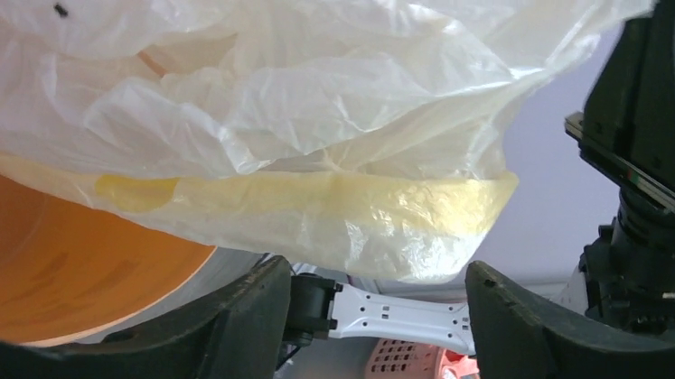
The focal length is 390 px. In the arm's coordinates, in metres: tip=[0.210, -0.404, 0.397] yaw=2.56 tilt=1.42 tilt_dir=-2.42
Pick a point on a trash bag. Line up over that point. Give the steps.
Trash bag: pixel (280, 126)
Where the gripper would land: (161, 298)
Offset right in the image ≈ -0.044 m (as if seen from straight overhead; perspective puts the point's pixel right of the landing spot)
Offset up in the image ≈ 0.040 m
Image right, in the arm's axes = (cos(yaw), sin(yaw)) = (cos(2.56), sin(2.56)) = (-0.836, 0.549)
Image up, in the arm's axes = (-sin(yaw), cos(yaw)) = (-0.549, -0.836)
Move = offset right × image right + offset up × image up = -0.044 × (-0.836, 0.549) + 0.040 × (-0.549, -0.836) = (0.015, -0.058) m
Target = tip + move = (0.210, -0.404) + (0.015, -0.058) = (0.225, -0.462) m
Distance to move = √(0.015² + (-0.058)²) = 0.060 m
Lined up before the move (within 0.02 m)? 0.060 ≥ 0.02, so no
